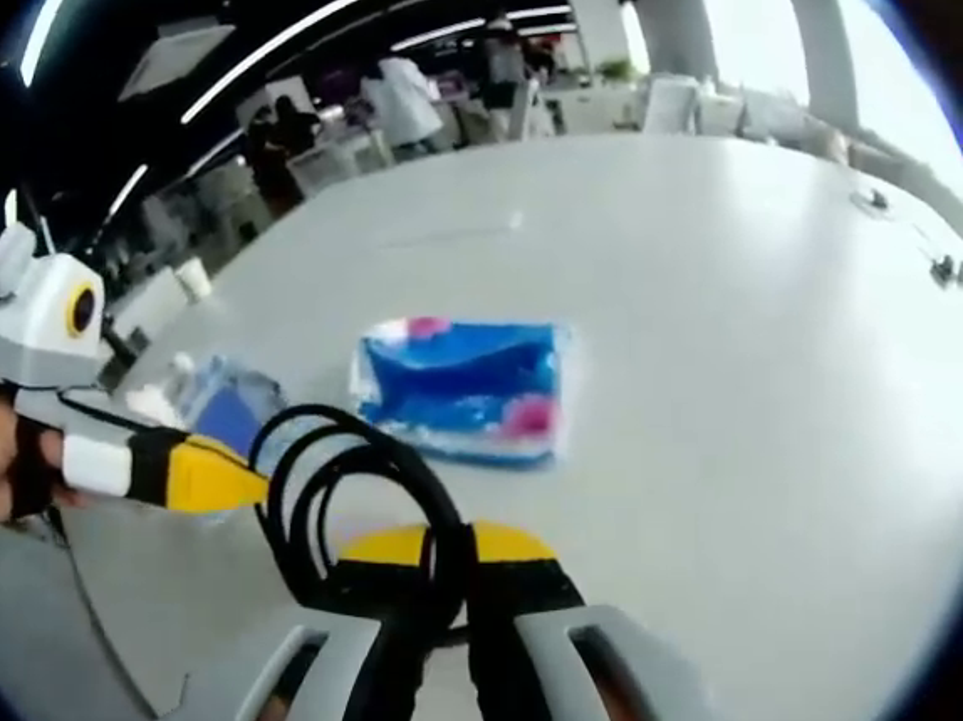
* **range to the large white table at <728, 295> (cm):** 21.4
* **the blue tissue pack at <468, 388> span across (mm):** 132
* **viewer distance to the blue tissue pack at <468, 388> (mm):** 214
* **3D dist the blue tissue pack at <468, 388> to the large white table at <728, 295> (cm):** 22.7
